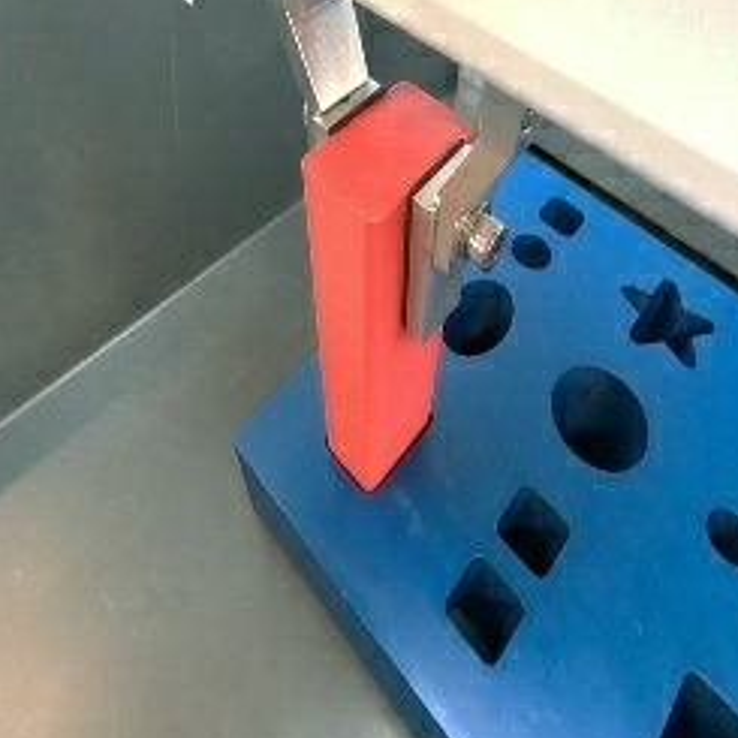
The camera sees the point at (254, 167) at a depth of 12.7 inches.
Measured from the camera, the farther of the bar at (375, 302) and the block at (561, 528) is the block.
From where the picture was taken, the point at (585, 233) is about 10.5 inches away.
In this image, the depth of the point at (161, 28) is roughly 10.1 inches.
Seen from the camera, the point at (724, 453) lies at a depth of 8.0 inches.
